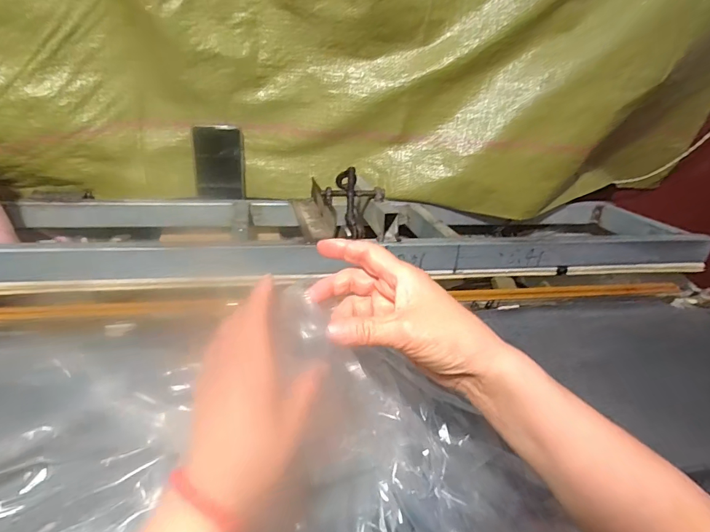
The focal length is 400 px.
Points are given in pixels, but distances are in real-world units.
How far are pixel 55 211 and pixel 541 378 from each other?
0.66 metres

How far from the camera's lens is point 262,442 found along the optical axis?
25.4 cm

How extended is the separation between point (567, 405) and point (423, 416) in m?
0.17

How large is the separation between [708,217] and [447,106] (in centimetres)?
97.1

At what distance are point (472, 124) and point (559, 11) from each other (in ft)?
0.58

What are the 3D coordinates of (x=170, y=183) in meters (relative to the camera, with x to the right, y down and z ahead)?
(-0.303, -0.134, 0.647)

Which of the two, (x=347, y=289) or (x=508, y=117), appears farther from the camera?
(x=508, y=117)

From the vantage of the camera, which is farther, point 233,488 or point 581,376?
point 581,376

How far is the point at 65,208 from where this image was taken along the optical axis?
0.58m

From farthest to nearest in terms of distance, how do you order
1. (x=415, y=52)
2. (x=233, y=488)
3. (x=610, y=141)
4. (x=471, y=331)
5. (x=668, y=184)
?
(x=668, y=184)
(x=610, y=141)
(x=415, y=52)
(x=471, y=331)
(x=233, y=488)

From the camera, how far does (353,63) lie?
0.60 metres

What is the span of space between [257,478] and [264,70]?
54.3 cm

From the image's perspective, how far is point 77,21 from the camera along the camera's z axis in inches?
19.21

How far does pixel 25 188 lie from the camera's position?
59.3 centimetres

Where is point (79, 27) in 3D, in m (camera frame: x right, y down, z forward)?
(-0.349, -0.301, 0.493)

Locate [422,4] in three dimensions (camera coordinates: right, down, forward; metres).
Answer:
(0.090, -0.356, 0.557)

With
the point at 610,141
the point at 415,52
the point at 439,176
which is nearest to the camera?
the point at 415,52

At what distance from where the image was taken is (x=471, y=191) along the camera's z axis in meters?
0.67

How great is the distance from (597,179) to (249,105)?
631mm

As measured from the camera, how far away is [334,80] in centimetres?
60.6

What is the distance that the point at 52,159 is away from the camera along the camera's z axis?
563 millimetres

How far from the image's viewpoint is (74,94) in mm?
532

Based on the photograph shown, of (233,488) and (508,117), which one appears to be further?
(508,117)
